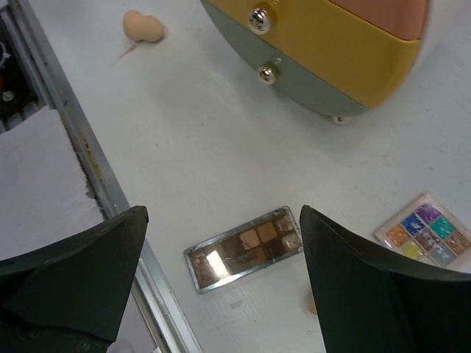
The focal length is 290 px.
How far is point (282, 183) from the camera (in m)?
0.333
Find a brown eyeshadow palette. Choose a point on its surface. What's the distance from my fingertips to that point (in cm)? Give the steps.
Where the fingertips would meet: pixel (223, 212), depth ≈ 14.9 cm
Brown eyeshadow palette: pixel (267, 239), depth ≈ 31.8 cm
Forward = object depth - fingertip depth = 31.8 - 14.9 = 16.9 cm
Right of the fingertips ≈ 4.1 cm
Down from the fingertips ≈ 4.8 cm
Distance = sqrt(forward^2 + right^2 + down^2) = sqrt(16.9^2 + 4.1^2 + 4.8^2) = 18.0 cm
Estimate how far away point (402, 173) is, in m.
0.309
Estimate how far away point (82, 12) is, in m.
0.458
